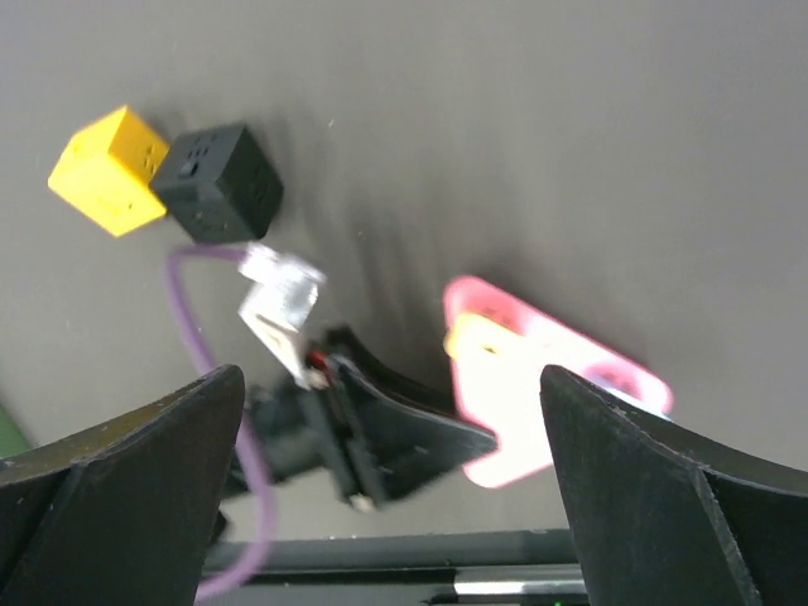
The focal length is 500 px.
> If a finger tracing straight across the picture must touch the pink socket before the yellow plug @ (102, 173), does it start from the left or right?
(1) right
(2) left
(1)
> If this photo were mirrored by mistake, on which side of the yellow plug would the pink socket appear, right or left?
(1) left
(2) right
(1)
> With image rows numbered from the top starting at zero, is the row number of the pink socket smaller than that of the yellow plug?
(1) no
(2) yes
(1)
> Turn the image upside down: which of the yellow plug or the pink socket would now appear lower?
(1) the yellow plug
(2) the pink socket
(1)
